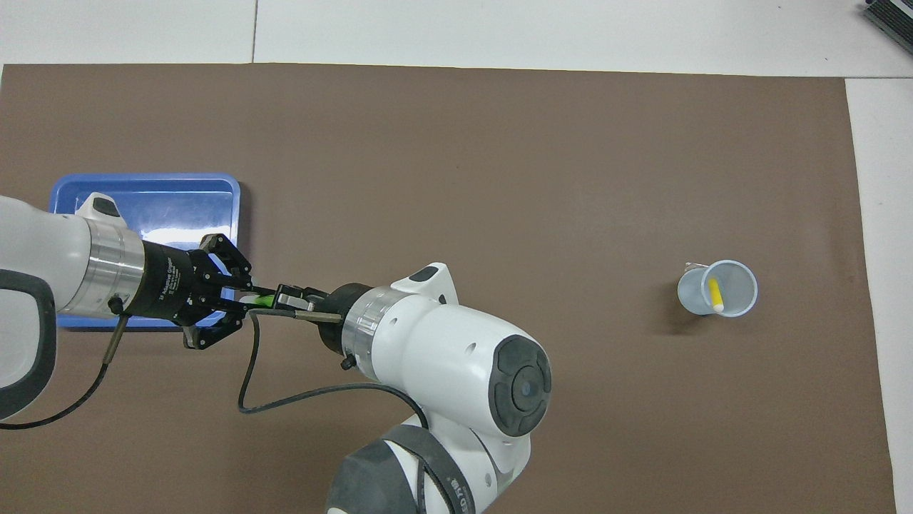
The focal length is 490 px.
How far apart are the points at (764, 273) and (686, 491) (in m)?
0.41
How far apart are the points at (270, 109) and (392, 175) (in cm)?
26.8
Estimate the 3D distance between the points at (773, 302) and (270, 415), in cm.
91.2
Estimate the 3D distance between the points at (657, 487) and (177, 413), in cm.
81.9
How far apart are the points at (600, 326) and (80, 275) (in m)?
0.74
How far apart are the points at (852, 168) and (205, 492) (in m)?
1.29
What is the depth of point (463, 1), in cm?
96.0
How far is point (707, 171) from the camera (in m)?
0.91
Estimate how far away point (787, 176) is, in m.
0.91
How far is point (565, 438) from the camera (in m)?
0.84
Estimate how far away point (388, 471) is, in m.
0.35
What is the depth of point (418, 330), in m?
0.38
